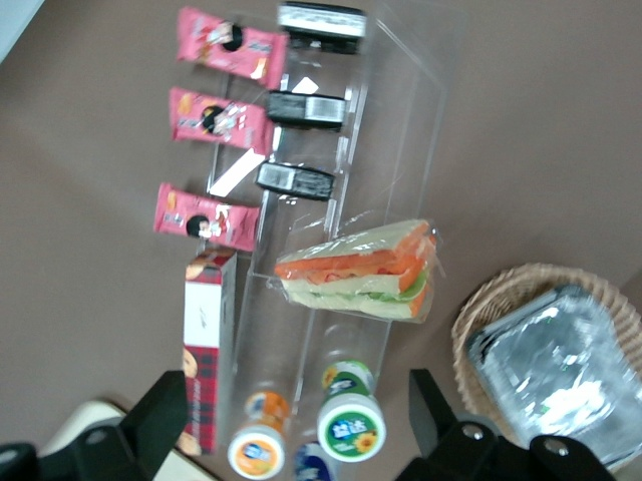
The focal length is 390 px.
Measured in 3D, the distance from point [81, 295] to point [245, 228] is 28.4 cm.
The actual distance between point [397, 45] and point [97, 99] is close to 39.0 cm.
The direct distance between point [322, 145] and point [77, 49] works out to 33.4 cm.
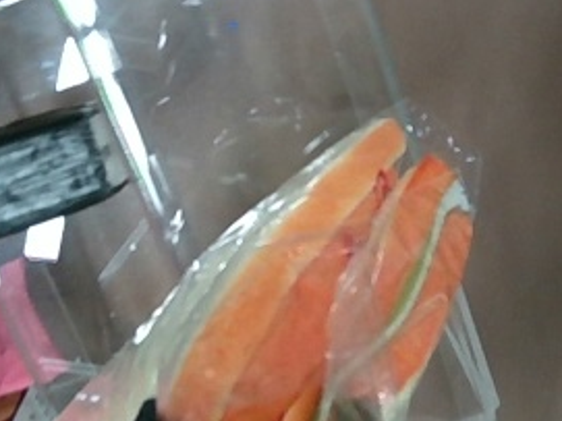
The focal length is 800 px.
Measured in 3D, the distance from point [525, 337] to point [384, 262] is 27.6 cm.
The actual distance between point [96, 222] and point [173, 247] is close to 16.3 cm.
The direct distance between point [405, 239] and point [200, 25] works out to 9.4 cm.
